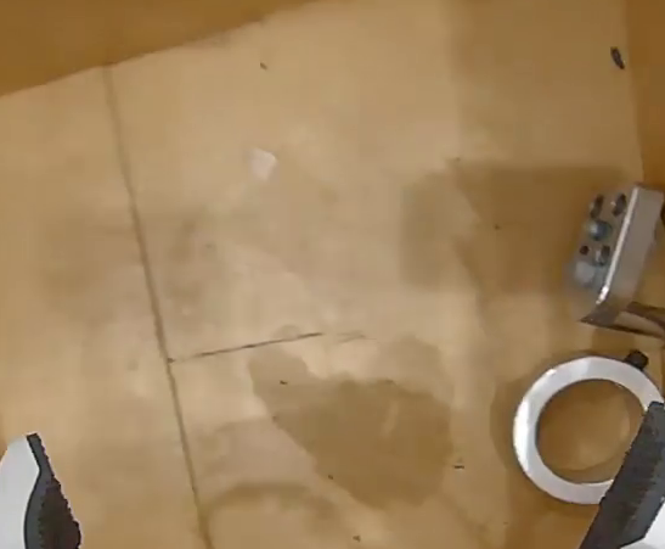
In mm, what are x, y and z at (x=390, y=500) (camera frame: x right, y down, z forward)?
(18, 84, 207)

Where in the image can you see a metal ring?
(575, 371)

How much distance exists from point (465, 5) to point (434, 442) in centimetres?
14.9

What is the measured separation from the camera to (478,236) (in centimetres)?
20.7

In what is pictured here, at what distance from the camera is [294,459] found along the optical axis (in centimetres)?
21.3

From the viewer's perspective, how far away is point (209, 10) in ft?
0.683

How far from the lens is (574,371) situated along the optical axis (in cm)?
18.5

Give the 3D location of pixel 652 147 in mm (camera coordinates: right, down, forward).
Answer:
(100, -40, 192)

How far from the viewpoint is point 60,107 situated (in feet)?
0.752

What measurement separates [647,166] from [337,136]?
4.12 inches

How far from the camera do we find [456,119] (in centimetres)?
21.0

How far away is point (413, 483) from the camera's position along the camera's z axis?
206 millimetres

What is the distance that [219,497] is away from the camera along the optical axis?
0.217 m

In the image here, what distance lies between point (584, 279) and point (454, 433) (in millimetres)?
70

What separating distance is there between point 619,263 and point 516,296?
39 mm

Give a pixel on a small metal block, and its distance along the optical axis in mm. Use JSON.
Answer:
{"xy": [615, 240], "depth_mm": 176}
